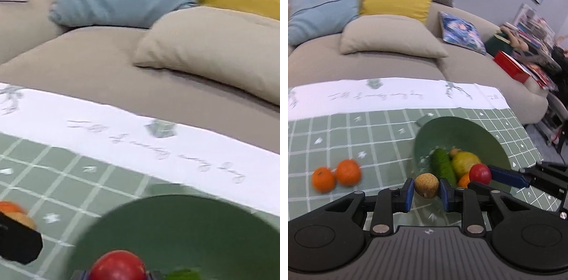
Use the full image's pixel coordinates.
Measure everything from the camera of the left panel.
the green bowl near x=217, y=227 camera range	30 centimeters
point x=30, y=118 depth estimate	53 centimeters
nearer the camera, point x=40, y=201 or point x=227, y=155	Point x=40, y=201
